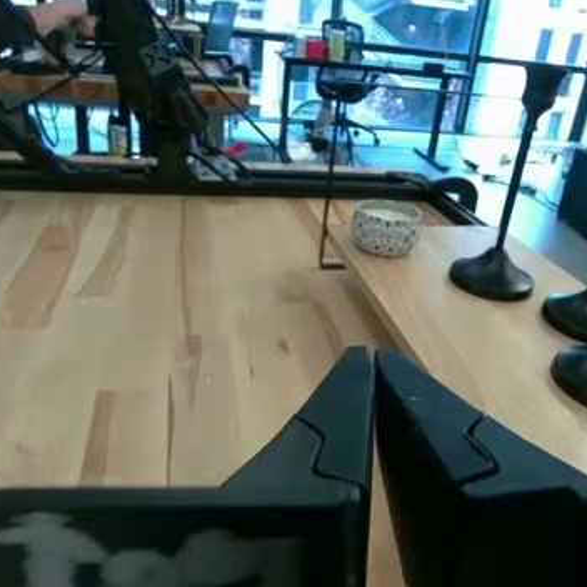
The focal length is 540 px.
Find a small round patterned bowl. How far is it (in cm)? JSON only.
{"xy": [386, 219], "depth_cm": 49.9}
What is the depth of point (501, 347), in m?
0.355
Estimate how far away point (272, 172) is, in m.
0.807
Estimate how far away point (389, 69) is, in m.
3.709
